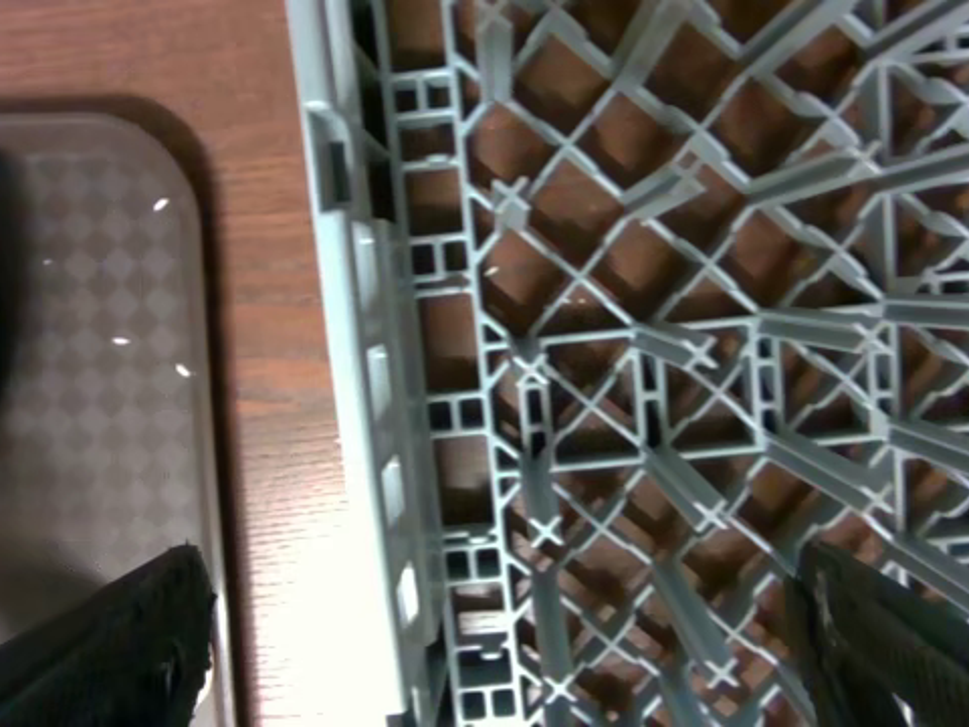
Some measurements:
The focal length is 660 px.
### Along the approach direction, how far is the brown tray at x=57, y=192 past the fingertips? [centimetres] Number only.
21.9

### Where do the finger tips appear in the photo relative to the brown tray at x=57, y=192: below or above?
Below

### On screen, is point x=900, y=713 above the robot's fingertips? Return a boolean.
False

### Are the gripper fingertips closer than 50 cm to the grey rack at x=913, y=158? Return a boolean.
True

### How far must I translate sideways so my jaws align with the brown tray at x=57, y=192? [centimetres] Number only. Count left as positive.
19.2

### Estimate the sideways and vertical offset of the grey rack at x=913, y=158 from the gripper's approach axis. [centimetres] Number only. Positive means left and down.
(-16.0, -3.9)

